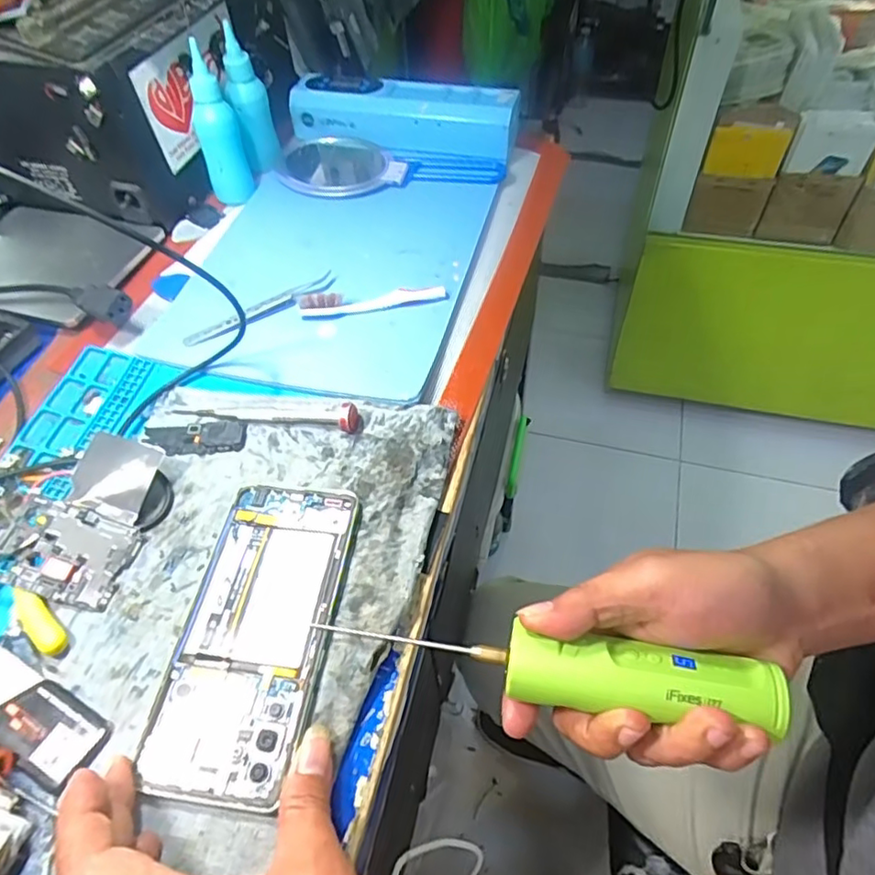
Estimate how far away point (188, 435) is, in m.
0.371
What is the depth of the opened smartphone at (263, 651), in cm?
30.4
